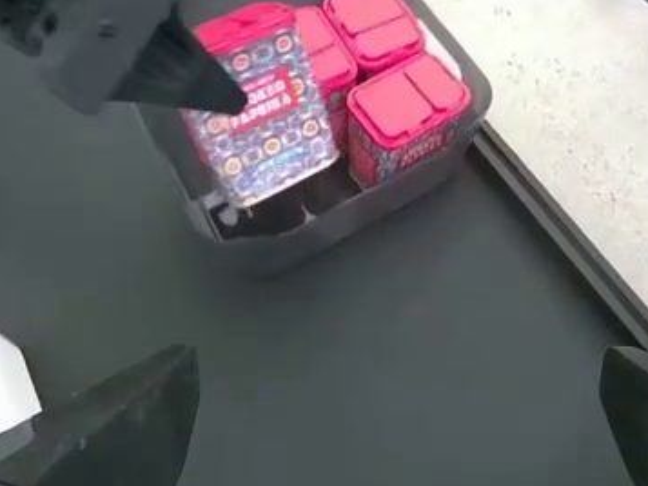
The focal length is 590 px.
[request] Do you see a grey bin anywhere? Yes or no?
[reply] yes
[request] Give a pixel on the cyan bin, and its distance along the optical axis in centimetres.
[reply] cyan bin not found
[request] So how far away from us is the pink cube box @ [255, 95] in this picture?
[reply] 28.8 cm
